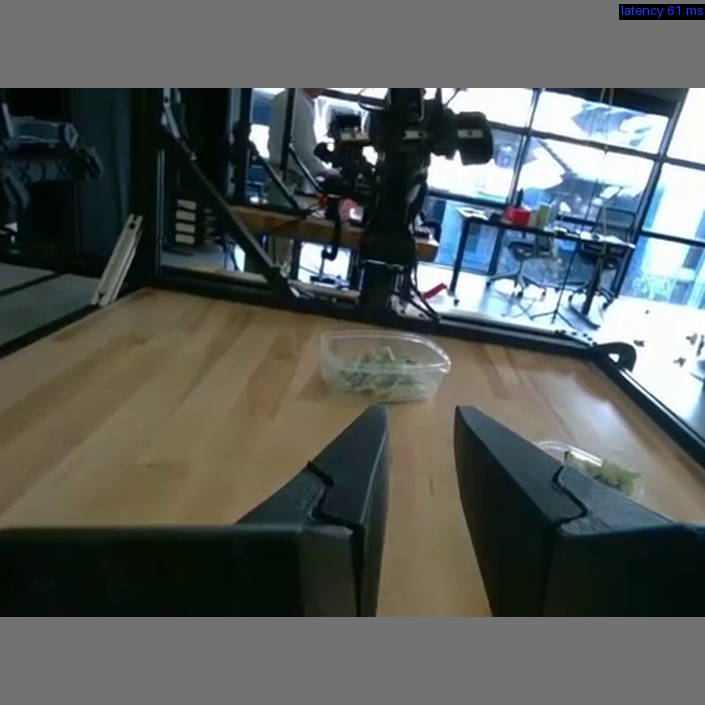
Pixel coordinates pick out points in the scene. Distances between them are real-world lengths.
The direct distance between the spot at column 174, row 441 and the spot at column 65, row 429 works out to 8.2 centimetres.
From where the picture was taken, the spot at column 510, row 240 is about 440.5 centimetres away.
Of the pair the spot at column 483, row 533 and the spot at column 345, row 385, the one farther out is the spot at column 345, row 385.
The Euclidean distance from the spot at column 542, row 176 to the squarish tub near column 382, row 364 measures 454.0 centimetres.
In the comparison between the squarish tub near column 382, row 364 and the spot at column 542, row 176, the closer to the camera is the squarish tub near column 382, row 364.
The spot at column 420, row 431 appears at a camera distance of 46.7 centimetres.
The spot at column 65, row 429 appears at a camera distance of 38.8 centimetres.
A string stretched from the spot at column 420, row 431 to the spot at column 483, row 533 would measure 38.5 centimetres.
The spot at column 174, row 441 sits 39.6 centimetres from the camera.
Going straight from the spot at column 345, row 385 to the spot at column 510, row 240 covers 432.0 centimetres.
